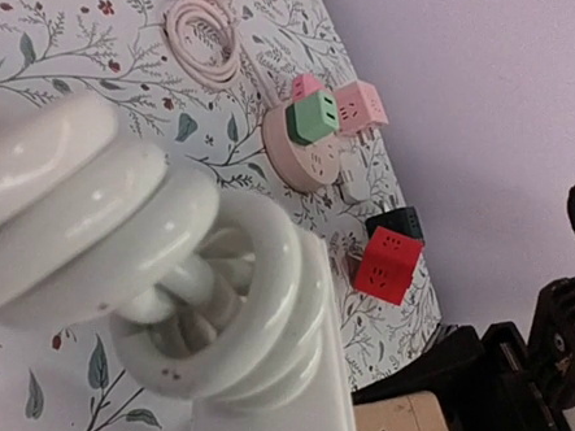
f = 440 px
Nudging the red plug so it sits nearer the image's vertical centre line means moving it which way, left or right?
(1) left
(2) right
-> (1) left
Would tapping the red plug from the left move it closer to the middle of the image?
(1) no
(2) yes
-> (1) no
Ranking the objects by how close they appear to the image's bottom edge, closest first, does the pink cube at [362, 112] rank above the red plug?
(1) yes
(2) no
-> (2) no
